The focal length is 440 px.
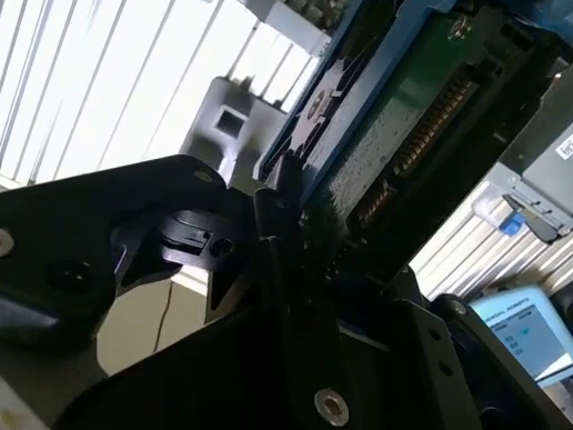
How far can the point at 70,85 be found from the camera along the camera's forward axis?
1.559 ft

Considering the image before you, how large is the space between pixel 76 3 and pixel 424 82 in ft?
1.458

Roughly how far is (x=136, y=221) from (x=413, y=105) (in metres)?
0.067

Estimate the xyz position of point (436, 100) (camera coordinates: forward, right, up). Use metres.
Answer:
(0.094, 0.033, 0.025)

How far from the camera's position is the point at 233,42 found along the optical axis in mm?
446

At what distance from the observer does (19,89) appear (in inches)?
18.96

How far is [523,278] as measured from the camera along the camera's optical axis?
59.3cm

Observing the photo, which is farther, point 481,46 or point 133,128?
point 133,128

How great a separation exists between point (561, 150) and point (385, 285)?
284mm

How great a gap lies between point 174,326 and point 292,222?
0.515 metres

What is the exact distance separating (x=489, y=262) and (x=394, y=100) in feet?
1.751

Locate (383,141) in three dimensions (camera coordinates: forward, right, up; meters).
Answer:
(0.108, 0.024, 0.018)

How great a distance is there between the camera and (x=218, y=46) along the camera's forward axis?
17.65 inches

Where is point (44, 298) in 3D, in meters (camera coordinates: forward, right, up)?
(0.065, -0.035, -0.012)

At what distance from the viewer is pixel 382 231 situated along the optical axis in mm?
104

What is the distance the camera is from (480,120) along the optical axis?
9.1 centimetres

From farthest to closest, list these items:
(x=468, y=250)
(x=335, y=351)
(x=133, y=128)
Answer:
(x=468, y=250) → (x=133, y=128) → (x=335, y=351)

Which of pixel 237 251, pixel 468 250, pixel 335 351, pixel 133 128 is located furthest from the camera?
pixel 468 250

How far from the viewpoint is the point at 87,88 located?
47.6cm

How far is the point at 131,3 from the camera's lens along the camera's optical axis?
1.413 feet

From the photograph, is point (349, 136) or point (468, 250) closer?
point (349, 136)

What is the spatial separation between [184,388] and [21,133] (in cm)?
54.1

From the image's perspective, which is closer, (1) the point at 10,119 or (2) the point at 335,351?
(2) the point at 335,351
